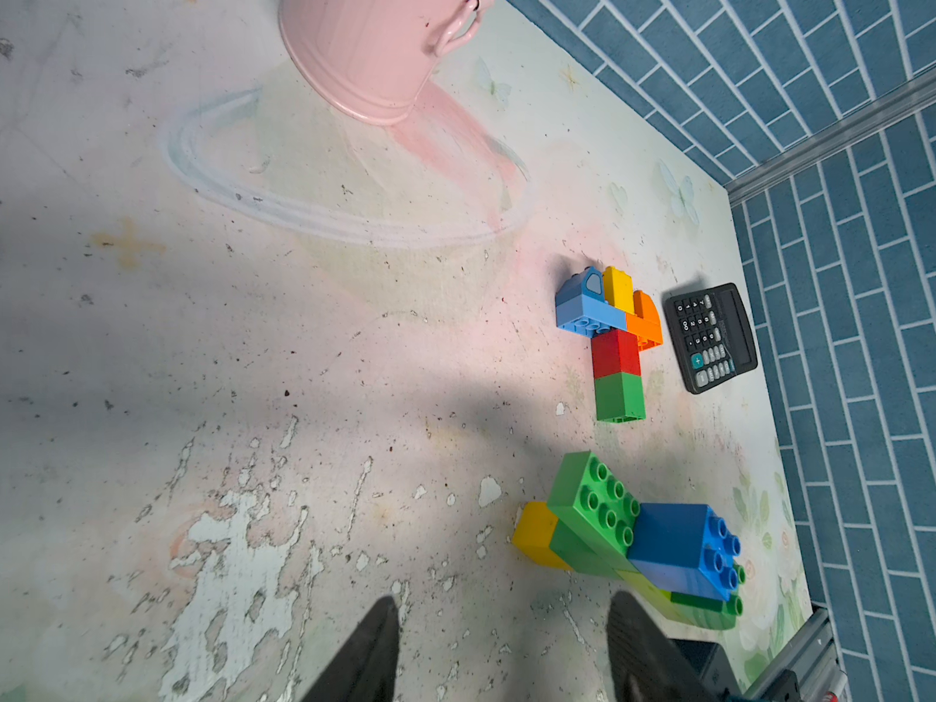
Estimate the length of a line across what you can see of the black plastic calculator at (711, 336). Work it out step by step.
True size ≈ 11.6 cm
Edges: (697, 291), (726, 380)
Size in the image = sqrt((726 - 697)^2 + (380 - 291)^2) = 94 px
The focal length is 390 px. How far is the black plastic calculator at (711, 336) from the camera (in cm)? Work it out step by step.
Depth = focal length * true size / size in the image = 390 * 11.6 / 94 = 48.1 cm
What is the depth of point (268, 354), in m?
0.208
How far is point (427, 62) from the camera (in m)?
0.246
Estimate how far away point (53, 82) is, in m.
0.175
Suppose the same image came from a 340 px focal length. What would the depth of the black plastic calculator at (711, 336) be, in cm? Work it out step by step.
Depth = focal length * true size / size in the image = 340 * 11.6 / 94 = 42.0 cm
